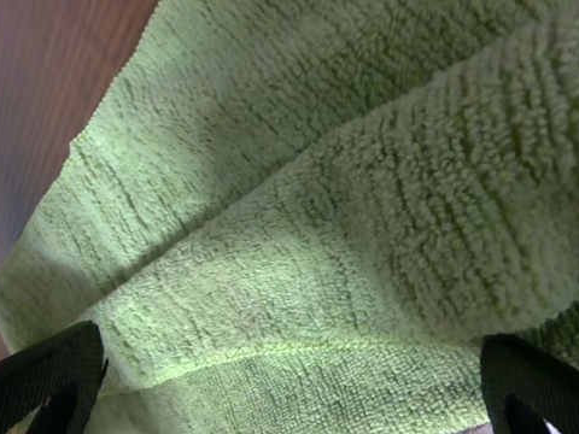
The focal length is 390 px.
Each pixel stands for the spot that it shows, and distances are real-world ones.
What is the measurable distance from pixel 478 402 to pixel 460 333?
2.9 centimetres

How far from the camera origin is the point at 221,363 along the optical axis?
0.15 metres

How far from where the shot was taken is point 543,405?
73mm

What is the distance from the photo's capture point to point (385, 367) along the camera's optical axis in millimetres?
117

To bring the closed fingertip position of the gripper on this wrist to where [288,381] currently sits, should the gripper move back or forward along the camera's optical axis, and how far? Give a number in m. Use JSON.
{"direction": "forward", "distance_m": 0.043}

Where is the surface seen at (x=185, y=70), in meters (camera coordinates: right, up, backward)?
(-0.036, 0.050, -0.134)

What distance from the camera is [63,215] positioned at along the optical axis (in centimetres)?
19.1

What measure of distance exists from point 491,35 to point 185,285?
0.369 ft

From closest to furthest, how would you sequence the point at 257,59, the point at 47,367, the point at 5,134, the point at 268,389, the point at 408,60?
the point at 47,367 → the point at 408,60 → the point at 257,59 → the point at 268,389 → the point at 5,134

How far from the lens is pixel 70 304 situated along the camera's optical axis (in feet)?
0.67

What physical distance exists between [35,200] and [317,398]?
182 millimetres

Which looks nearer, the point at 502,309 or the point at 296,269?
the point at 502,309

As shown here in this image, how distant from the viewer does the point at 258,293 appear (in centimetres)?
11.9

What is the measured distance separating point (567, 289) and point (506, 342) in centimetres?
1.7

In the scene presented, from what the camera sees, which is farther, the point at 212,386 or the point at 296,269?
the point at 212,386

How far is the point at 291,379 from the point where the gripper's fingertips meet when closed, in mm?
47

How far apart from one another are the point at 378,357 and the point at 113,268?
125 mm

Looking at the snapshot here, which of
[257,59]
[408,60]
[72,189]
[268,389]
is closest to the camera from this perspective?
[408,60]

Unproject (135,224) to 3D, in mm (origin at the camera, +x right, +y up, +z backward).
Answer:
(-64, -3, -163)

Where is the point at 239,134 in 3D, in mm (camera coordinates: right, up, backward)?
(-16, 27, -128)

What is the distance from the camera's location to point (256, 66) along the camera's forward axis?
11.9cm

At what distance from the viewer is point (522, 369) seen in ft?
0.26

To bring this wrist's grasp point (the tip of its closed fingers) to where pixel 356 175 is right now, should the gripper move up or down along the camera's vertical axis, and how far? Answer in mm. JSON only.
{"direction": "up", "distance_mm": 44}

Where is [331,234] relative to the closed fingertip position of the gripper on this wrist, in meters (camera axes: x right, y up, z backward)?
(0.011, 0.030, -0.008)

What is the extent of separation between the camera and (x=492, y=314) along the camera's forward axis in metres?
0.09

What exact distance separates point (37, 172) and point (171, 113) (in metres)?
0.11
